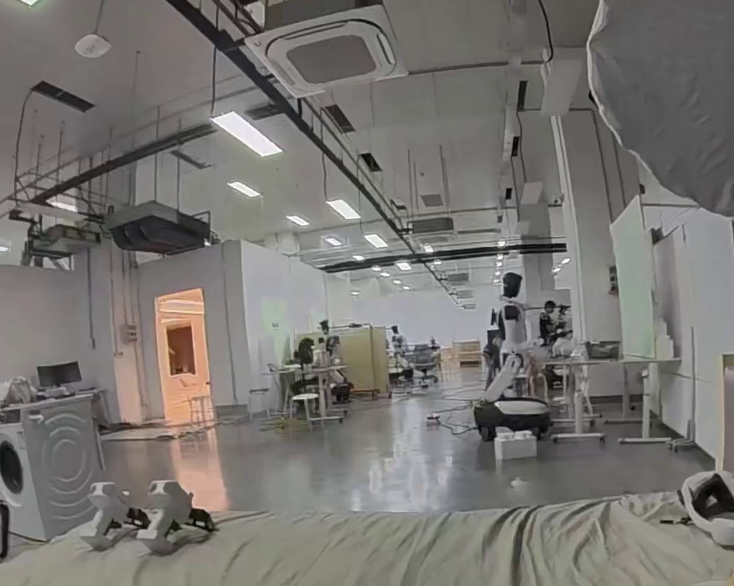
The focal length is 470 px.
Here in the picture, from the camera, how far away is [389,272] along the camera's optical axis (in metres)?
7.944

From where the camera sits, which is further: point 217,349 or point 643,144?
point 217,349

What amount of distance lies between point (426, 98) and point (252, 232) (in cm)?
372.6

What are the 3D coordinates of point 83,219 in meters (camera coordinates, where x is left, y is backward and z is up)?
(4.600, -6.918, 1.462)

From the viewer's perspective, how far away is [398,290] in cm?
786.9

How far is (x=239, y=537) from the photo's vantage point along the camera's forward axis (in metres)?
1.071

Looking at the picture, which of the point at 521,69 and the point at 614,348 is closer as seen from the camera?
the point at 614,348

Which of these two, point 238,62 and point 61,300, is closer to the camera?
point 238,62

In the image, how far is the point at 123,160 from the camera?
549.9cm

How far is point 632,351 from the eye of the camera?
3.903 m

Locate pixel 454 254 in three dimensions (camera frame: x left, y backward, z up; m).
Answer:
(-1.417, -7.697, 0.659)

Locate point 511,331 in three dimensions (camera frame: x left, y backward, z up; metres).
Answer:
(-1.313, -4.132, -0.315)

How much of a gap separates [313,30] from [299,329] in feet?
18.295

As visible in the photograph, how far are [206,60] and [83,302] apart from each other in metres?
4.708

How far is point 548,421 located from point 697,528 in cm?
326.3

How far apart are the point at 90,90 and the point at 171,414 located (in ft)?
17.424

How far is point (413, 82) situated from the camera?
6882 millimetres

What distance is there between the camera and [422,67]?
6593mm

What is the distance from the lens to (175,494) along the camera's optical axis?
1104 mm

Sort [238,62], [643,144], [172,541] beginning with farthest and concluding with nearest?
[238,62]
[643,144]
[172,541]

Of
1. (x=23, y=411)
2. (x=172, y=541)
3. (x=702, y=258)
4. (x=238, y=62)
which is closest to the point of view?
(x=172, y=541)

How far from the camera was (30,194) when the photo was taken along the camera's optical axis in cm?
629.6

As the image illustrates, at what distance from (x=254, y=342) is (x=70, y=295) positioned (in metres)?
3.527
